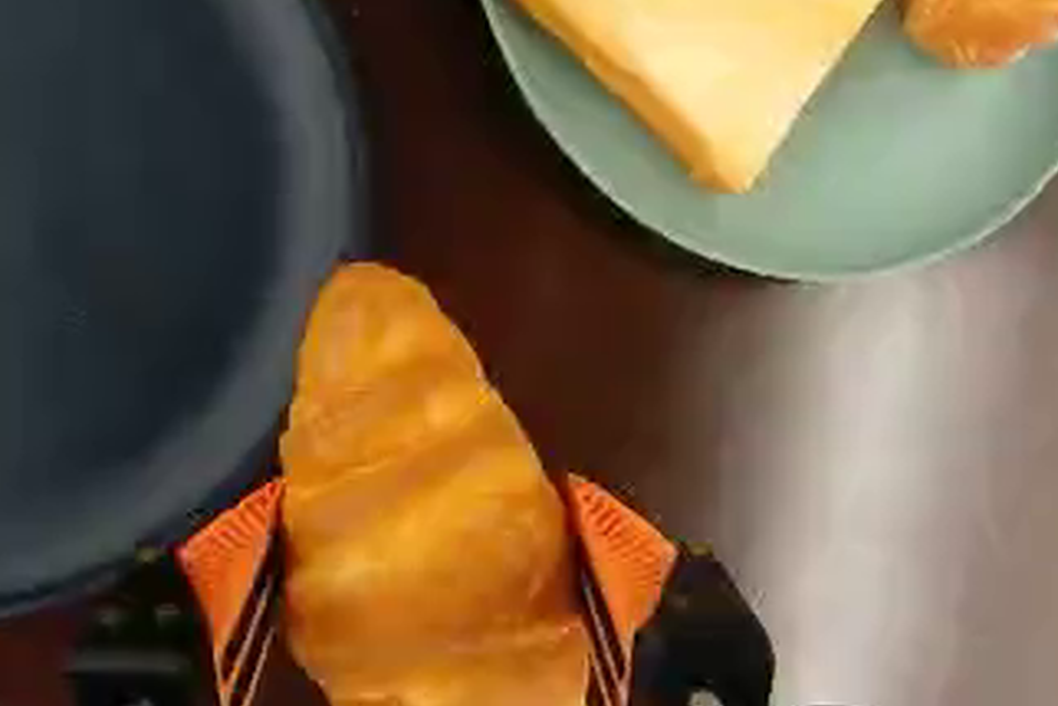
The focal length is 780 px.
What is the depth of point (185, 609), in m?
0.127
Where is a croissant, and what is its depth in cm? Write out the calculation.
Pixel: (438, 638)
Endpoints: (291, 561), (571, 553)
Apparent size = √((571 - 291)² + (561 - 553)²) = 280 px
Physical size ≈ 5.7 cm
Depth = focal length · physical size / apparent size = 780 · 5.7 / 280 = 15.9 cm
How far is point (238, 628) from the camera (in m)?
0.148
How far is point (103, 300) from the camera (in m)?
0.243
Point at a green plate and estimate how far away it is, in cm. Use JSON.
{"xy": [911, 155], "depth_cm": 28.9}
